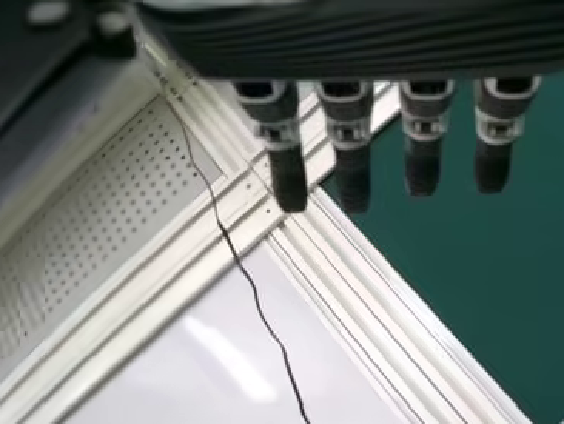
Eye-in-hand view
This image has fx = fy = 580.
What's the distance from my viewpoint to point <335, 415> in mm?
708 mm.
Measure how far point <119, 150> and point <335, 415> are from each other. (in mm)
573 mm.
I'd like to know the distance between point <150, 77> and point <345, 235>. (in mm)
440 mm.
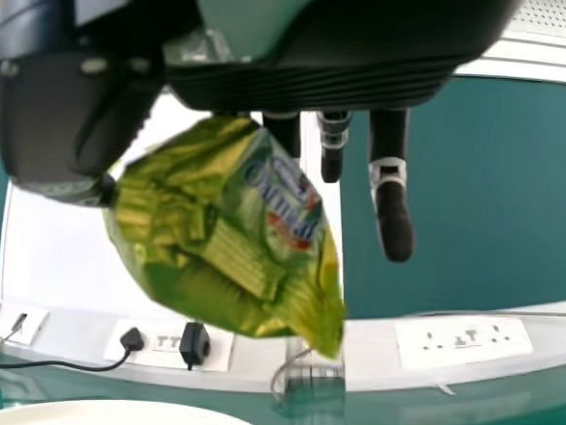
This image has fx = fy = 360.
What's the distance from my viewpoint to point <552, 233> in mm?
562 mm.
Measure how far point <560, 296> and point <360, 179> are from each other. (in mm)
438 mm.
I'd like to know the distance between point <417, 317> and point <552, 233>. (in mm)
311 mm.
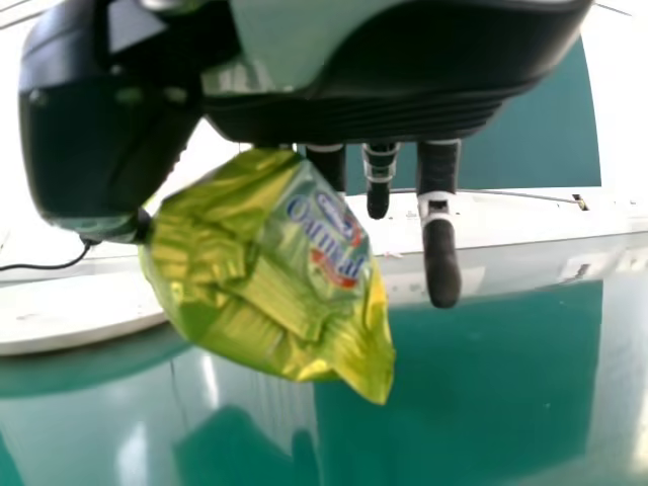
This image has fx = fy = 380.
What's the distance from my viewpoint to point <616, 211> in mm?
642 mm.
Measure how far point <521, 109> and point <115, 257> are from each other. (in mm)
768 mm.
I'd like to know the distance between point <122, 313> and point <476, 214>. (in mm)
537 mm.
